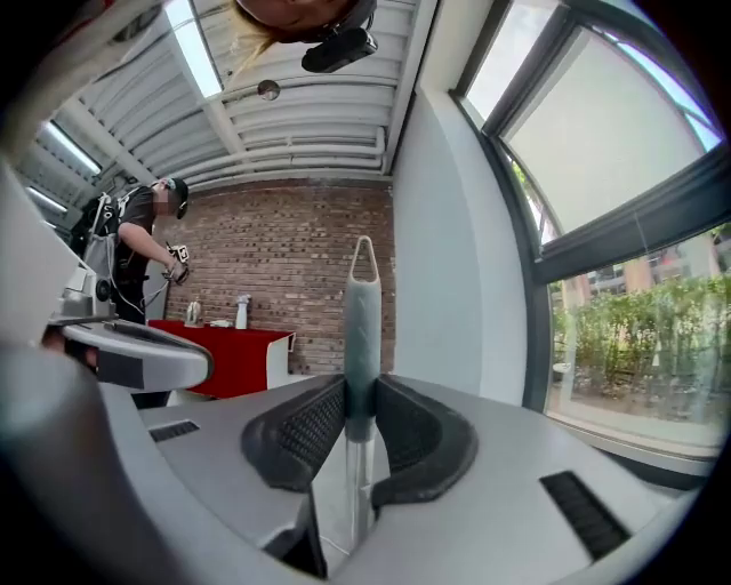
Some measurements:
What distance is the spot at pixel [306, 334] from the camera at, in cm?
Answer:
154.5 cm, roughly.
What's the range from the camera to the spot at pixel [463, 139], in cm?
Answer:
Estimated at 69.1 cm.
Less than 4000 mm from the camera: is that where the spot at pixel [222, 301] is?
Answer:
yes
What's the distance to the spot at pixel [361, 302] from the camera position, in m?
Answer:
That's 0.100 m.
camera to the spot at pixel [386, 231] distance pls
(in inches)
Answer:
That's 71.9 in.
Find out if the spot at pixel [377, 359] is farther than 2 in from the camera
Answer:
yes
